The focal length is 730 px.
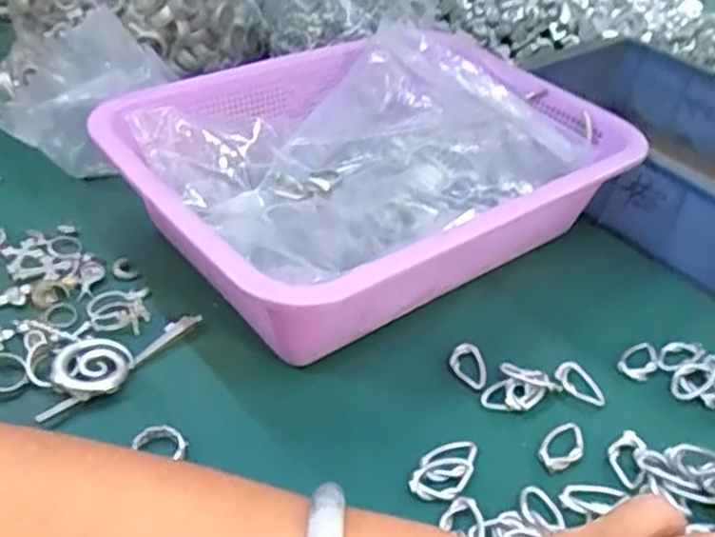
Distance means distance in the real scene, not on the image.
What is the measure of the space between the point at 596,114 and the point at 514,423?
22.7 cm

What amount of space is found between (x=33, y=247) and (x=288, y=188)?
0.16m

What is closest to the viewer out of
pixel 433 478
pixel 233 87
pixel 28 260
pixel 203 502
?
pixel 203 502

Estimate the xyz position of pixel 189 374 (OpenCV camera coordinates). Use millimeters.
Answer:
(-89, 56, 389)

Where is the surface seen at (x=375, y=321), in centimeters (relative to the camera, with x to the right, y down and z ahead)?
(1.0, 2.9, 40.8)

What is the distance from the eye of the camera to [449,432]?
14.74 inches

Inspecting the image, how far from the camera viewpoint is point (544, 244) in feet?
1.64

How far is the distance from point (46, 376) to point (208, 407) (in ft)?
0.27

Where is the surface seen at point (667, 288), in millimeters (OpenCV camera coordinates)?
(206, 13, 486)

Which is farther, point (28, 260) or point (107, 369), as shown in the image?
point (28, 260)

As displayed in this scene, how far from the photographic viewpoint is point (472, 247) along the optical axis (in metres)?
0.39

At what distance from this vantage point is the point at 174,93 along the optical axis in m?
0.46

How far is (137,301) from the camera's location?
0.41 metres

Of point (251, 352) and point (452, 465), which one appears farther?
point (251, 352)

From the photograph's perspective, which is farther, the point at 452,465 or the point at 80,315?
the point at 80,315

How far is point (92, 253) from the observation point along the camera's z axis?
1.489 ft

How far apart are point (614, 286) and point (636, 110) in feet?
0.75

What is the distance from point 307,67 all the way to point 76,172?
179mm

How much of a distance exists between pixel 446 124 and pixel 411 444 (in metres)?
0.22

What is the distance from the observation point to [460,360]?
41.4cm

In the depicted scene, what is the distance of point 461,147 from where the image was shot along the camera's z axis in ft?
1.58

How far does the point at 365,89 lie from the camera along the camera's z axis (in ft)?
1.70

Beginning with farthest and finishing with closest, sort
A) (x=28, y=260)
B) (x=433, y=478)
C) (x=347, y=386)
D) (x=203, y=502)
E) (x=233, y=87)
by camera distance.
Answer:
(x=233, y=87), (x=28, y=260), (x=347, y=386), (x=433, y=478), (x=203, y=502)
